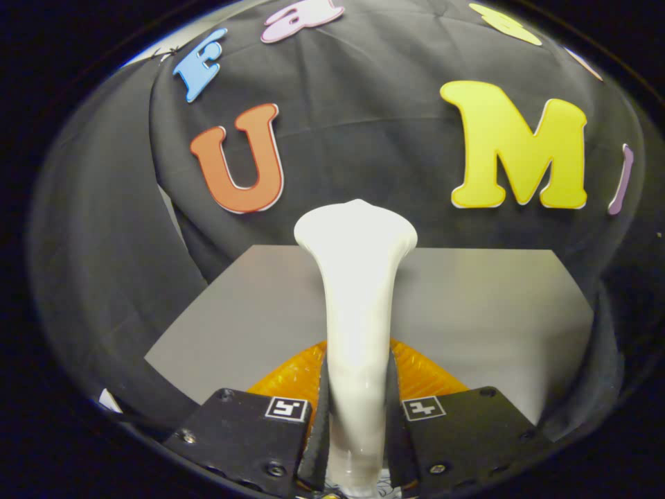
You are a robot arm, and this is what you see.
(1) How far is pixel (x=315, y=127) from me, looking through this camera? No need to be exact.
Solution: 0.39 m.
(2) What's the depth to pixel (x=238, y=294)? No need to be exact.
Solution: 0.26 m.
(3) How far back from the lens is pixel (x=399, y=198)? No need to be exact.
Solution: 0.43 m.
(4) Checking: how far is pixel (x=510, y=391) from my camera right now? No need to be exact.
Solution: 0.08 m.
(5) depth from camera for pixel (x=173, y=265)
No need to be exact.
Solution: 0.58 m.
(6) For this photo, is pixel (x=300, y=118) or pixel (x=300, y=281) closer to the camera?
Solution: Pixel (x=300, y=281).
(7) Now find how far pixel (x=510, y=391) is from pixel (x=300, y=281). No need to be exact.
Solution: 0.24 m.
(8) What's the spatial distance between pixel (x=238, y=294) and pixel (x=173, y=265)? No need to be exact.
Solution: 0.52 m.
